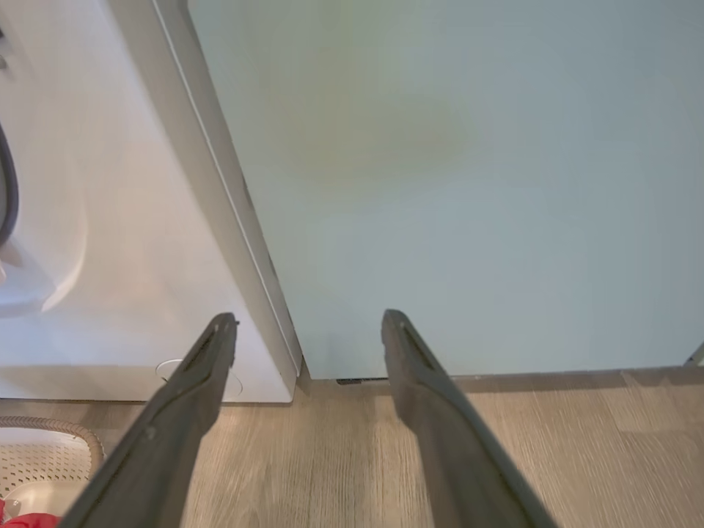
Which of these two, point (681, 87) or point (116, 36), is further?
point (681, 87)

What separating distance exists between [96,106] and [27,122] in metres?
0.076

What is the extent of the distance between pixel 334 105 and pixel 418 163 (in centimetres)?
6.7

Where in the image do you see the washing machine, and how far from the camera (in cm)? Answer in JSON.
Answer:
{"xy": [114, 221], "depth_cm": 26.2}

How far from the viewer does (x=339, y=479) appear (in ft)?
1.432

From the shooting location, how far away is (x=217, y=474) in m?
0.446

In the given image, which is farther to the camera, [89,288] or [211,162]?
[89,288]

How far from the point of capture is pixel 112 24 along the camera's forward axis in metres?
0.172

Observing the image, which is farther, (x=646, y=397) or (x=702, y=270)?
(x=646, y=397)

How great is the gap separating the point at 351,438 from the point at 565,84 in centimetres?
43.7

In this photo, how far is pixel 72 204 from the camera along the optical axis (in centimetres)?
26.5

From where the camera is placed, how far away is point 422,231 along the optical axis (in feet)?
0.931

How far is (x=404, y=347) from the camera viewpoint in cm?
9.1

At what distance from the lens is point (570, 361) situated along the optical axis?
414 millimetres

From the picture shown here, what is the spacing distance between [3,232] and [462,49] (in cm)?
41.0

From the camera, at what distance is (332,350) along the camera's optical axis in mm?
396

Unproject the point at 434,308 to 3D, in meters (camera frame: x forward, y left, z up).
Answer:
(0.349, -0.076, -0.042)

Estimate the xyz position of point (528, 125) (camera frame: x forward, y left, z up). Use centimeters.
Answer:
(23.0, -10.6, 8.4)
